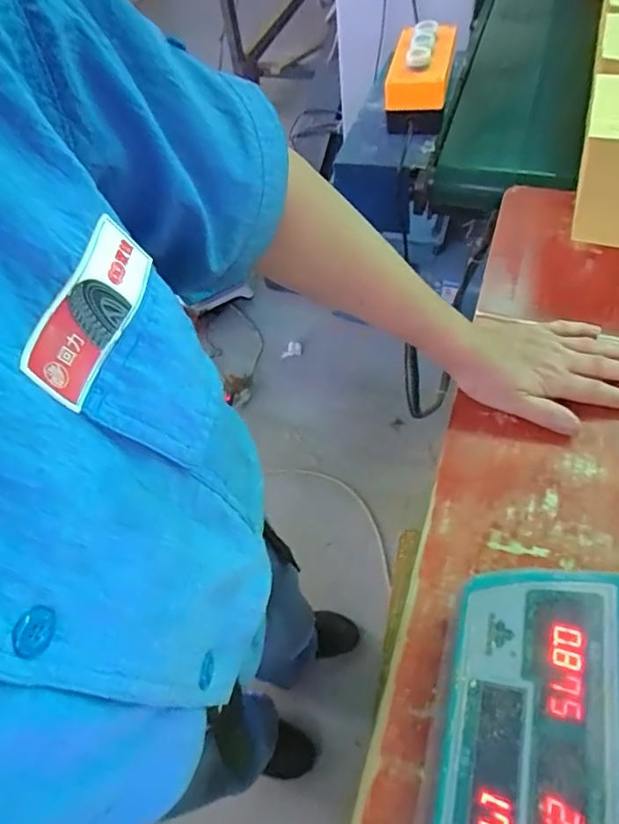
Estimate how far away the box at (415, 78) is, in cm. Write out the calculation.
Edge pixels: (426, 20), (404, 134)
Actual size: about 15.0 cm
Size in pixels = sqrt((426 - 404)^2 + (134 - 20)^2) = 116 px
Focal length: about 540 px
Distance from the camera = focal length * actual size / size in pixels = 540 * 15.0 / 116 = 69.8 cm
